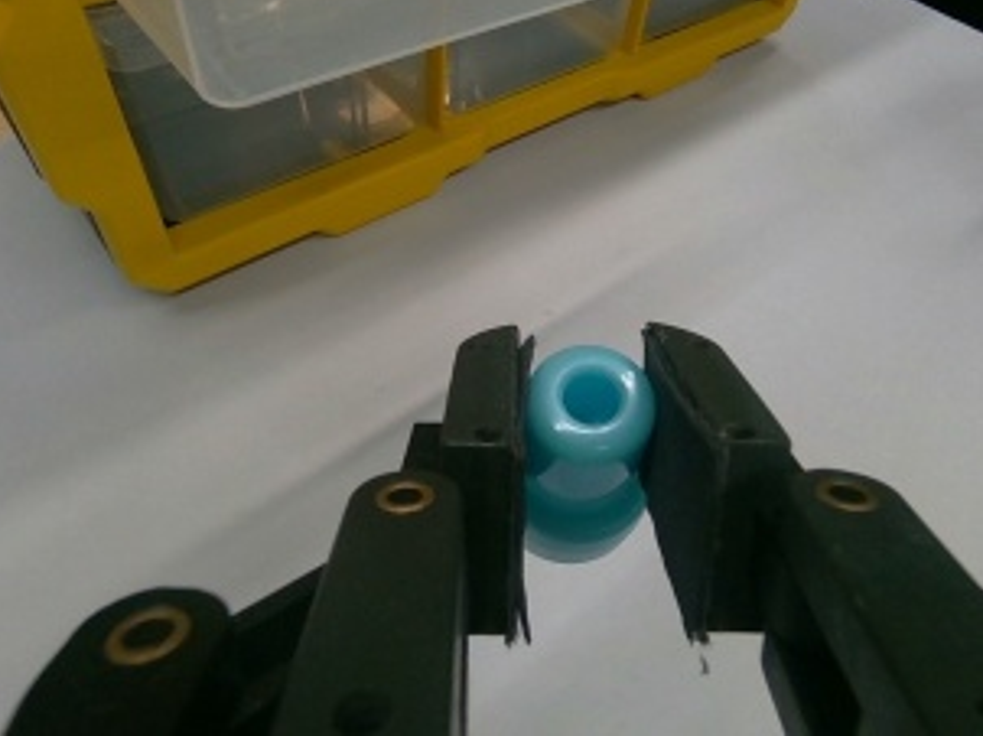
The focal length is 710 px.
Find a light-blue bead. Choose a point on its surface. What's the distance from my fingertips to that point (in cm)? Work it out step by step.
Where the fingertips would meet: at (572, 385), depth ≈ 11.2 cm
Light-blue bead: at (590, 402), depth ≈ 9.6 cm
Ahead = object depth − fingertip depth = 9.6 − 11.2 = -1.6 cm
Right of the fingertips ≈ 0.1 cm
Down from the fingertips ≈ 0.1 cm
Straight-line distance = √(ahead² + right² + down²) = √((-1.6)² + 0.1² + 0.1²) = 1.6 cm
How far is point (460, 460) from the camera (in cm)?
7.5
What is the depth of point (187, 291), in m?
0.262
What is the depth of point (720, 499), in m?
0.074
